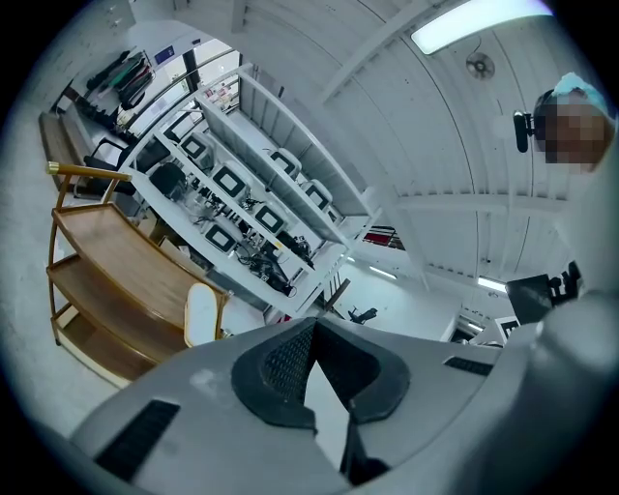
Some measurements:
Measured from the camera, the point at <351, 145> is 1.78 m away.
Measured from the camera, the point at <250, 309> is 1.57 m away.
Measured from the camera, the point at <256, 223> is 1.03 m away.
